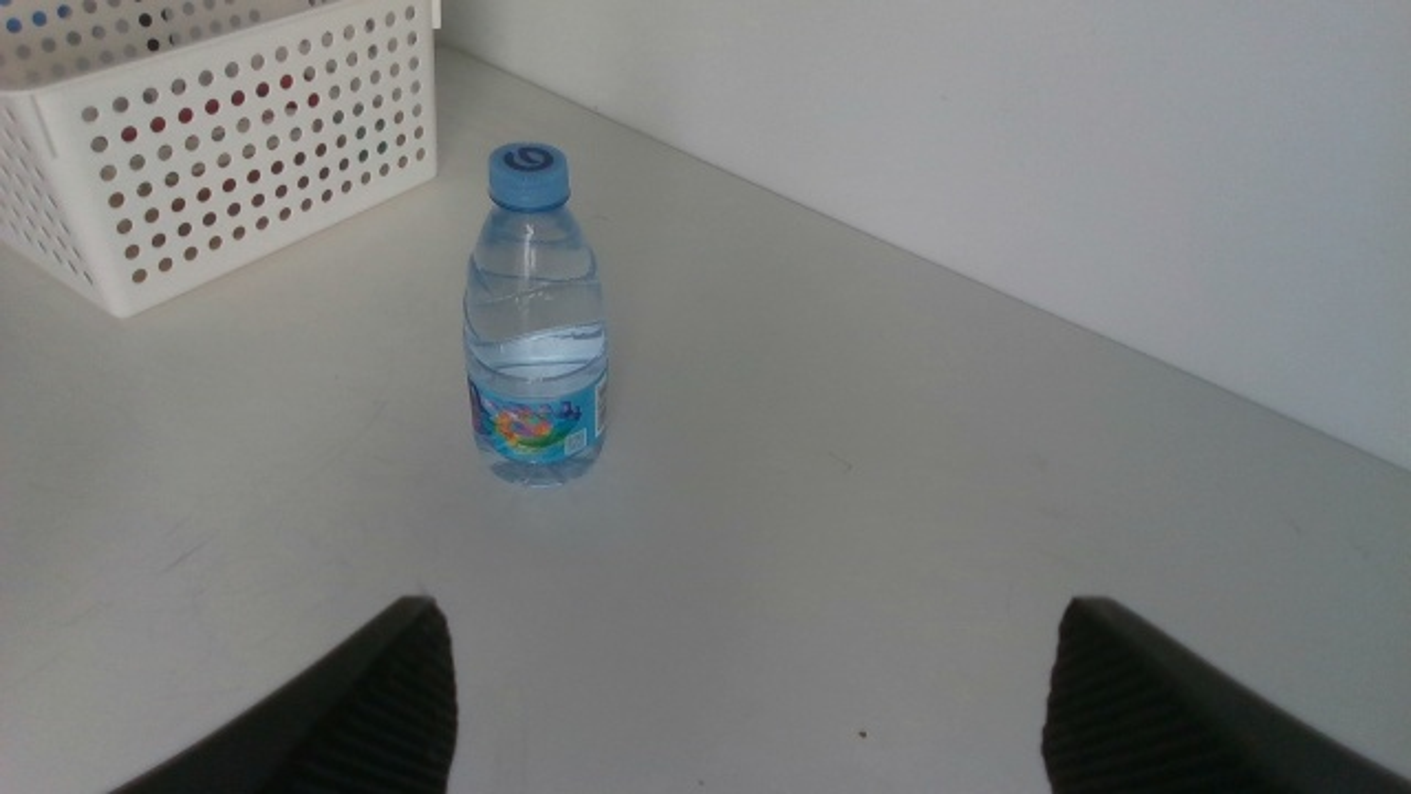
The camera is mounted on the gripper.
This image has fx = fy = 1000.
The longest visible dimension of the bottle at (536,329) is 16.3 cm.
From the image, the width of the bottle at (536,329) is estimated at 5.9 cm.
The bottle at (536,329) lies at roughly 42.5 cm from the camera.
